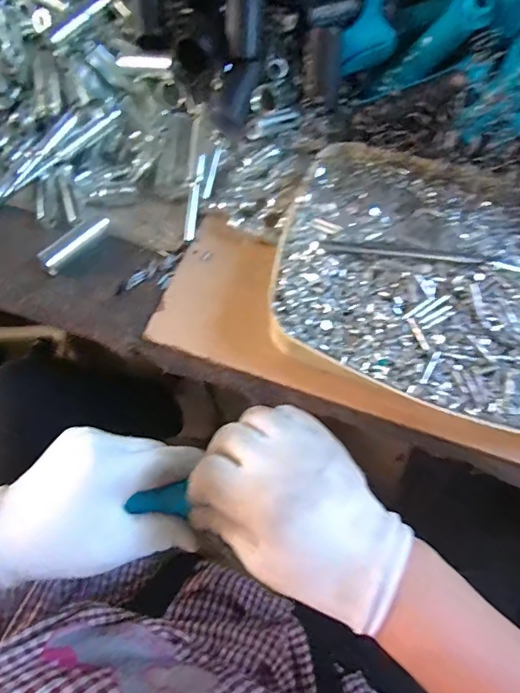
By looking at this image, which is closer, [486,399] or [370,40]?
[486,399]

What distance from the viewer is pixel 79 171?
47.7cm

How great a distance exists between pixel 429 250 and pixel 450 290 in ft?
0.135

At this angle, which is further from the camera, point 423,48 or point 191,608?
point 423,48

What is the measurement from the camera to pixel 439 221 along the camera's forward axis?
401 mm

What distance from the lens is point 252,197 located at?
44.9cm

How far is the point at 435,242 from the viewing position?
0.383 metres

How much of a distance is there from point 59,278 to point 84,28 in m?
0.263

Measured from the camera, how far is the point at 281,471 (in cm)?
23.1

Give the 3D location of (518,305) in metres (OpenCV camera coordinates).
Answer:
(0.201, -0.032, 0.359)

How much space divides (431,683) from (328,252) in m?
0.294

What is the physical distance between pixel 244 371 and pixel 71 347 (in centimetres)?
43.4

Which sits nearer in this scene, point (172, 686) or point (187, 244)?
point (172, 686)

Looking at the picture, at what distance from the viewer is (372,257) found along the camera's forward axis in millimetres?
371

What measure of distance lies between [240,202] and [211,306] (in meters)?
0.110

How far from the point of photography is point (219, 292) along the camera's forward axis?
1.411ft

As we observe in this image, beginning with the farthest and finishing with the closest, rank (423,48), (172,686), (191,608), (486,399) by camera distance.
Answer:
1. (423,48)
2. (191,608)
3. (486,399)
4. (172,686)

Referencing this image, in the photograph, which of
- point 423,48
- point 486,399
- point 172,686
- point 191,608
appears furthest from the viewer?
point 423,48

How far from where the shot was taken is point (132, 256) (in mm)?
438

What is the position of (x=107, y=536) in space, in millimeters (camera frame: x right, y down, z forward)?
(-90, 112, 271)

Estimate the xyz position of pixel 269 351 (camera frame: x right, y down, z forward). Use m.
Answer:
(0.009, 0.004, 0.399)

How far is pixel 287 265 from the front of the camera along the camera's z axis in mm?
376

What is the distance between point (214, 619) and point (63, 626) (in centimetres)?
15.3
